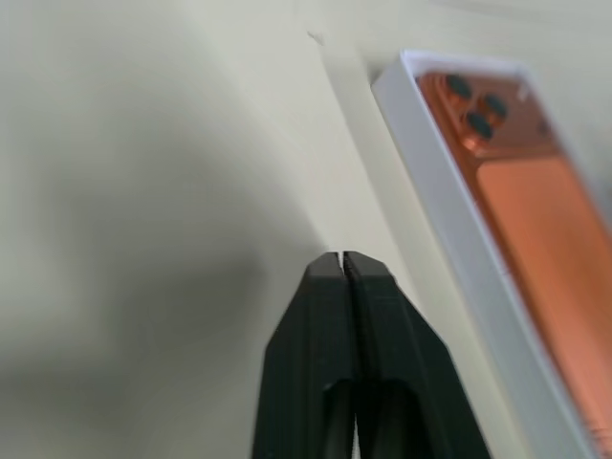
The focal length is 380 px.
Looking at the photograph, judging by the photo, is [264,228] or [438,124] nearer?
[264,228]

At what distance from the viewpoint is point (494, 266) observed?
133mm

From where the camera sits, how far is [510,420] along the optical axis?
126 mm

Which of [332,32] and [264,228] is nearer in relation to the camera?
[264,228]

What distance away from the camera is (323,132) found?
140 mm

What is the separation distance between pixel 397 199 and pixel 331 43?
0.251 ft

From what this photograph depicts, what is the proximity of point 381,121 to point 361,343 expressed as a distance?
0.115m

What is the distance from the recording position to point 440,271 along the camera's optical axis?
14.0cm

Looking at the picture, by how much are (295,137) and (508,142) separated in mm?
95

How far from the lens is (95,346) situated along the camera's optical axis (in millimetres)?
86

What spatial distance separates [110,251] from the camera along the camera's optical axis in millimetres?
94

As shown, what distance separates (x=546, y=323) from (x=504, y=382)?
0.084 ft

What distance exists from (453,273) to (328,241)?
0.055 m

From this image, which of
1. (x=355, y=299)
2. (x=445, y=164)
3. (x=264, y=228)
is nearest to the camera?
(x=355, y=299)

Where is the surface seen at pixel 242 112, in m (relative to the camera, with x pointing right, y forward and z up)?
(-0.022, 0.126, 0.040)

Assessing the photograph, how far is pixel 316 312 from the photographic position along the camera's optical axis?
0.221 ft

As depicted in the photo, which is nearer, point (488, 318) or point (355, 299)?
point (355, 299)

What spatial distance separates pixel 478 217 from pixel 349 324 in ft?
0.297

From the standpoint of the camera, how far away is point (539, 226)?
147 millimetres

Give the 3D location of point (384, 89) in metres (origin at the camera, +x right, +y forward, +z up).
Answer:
(0.032, 0.159, 0.059)

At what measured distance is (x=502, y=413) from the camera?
0.126 metres

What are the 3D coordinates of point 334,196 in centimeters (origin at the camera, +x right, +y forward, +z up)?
(0.9, 12.9, 1.1)

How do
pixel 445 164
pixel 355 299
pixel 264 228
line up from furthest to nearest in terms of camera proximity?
pixel 445 164 > pixel 264 228 > pixel 355 299
